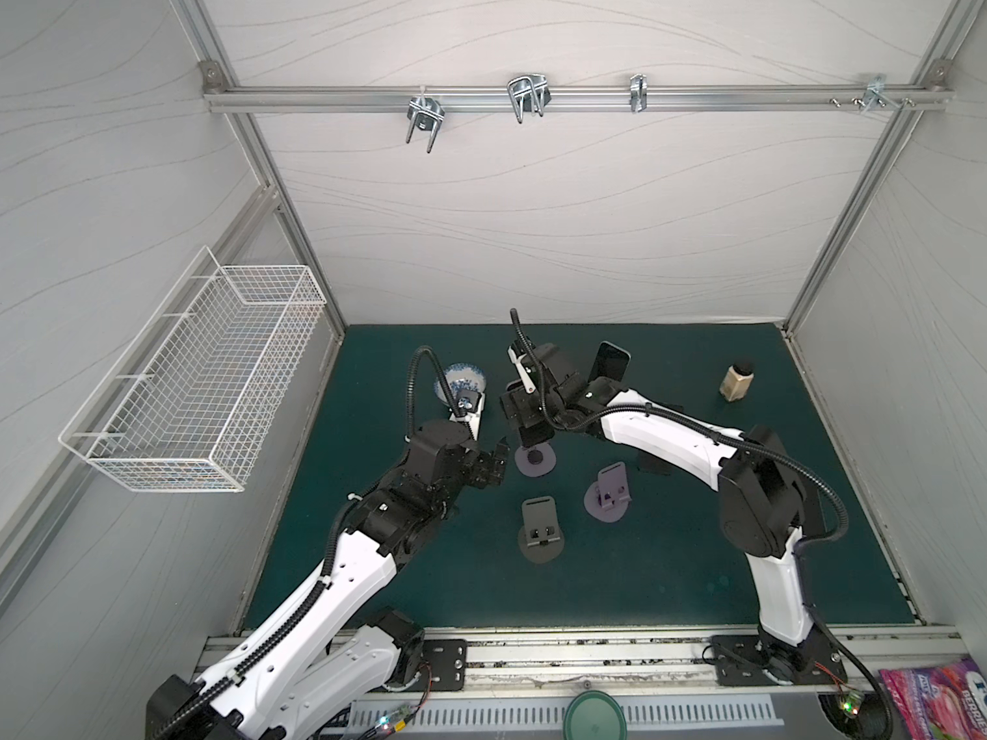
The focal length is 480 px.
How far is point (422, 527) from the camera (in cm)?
54.0
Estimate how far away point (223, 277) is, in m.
0.780
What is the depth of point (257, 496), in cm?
92.5
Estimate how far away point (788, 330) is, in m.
1.273
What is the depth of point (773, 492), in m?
0.551
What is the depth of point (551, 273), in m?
1.153
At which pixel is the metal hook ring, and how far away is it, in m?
(637, 99), 0.797 m
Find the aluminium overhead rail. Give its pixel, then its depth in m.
(558, 97), 0.802 m
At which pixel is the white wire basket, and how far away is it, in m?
(191, 403), 0.694 m
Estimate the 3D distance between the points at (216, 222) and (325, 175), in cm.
22.8
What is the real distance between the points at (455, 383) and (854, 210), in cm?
93.8
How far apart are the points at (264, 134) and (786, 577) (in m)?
1.120
